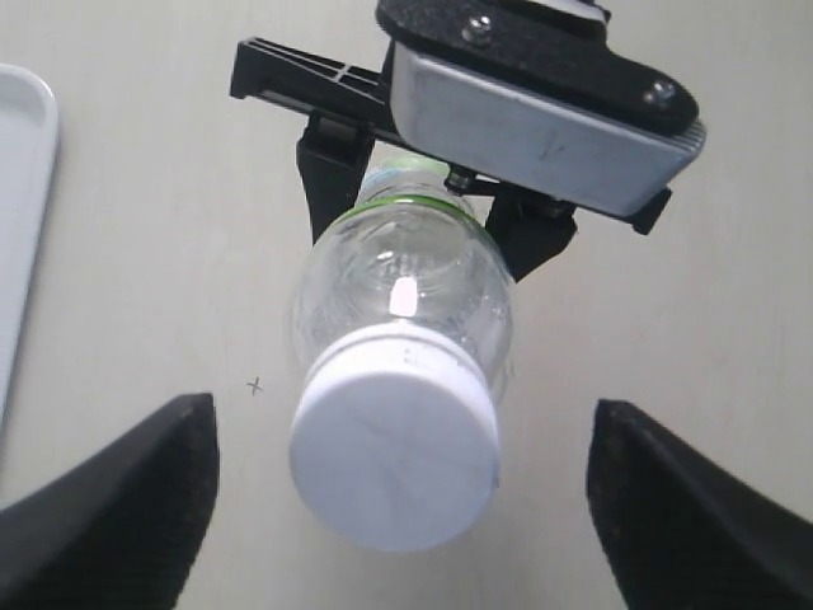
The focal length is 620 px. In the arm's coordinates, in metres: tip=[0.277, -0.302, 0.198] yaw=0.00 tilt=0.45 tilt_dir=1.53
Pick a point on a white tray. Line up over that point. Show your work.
White tray: at (29, 120)
Spot straight below the gripper: (412, 442)
Error right in the picture ≈ -0.204 m
Error up in the picture ≈ 0.138 m
Picture right, in the arm's axes = (cos(yaw), sin(yaw)) = (cos(0.00), sin(0.00)) = (1.000, 0.000)
Picture up, in the arm's axes = (-sin(yaw), cos(yaw)) = (0.000, 1.000)
Move = error right × picture right + error up × picture up = -0.204 × (1.000, 0.000) + 0.138 × (0.000, 1.000) = (-0.204, 0.138) m
New position = tip + move = (0.277, -0.302) + (-0.204, 0.138) = (0.073, -0.164) m
Distance to move = √((-0.204)² + 0.138²) = 0.246 m
Lined up before the move (within 0.02 m)? 0.246 ≥ 0.02, so no
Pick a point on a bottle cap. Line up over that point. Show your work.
Bottle cap: at (396, 439)
Spot straight below the gripper: (412, 442)
Error right in the picture ≈ -0.003 m
Error up in the picture ≈ 0.000 m
Picture right, in the arm's axes = (cos(yaw), sin(yaw)) = (cos(0.00), sin(0.00)) = (1.000, 0.000)
Picture up, in the arm's axes = (-sin(yaw), cos(yaw)) = (0.000, 1.000)
Move = error right × picture right + error up × picture up = -0.003 × (1.000, 0.000) + 0.000 × (0.000, 1.000) = (-0.003, 0.000) m
New position = tip + move = (0.277, -0.302) + (-0.003, 0.000) = (0.274, -0.302) m
Distance to move = √((-0.003)² + 0.000²) = 0.003 m
Lined up before the move (within 0.02 m)? 0.003 < 0.02, so yes
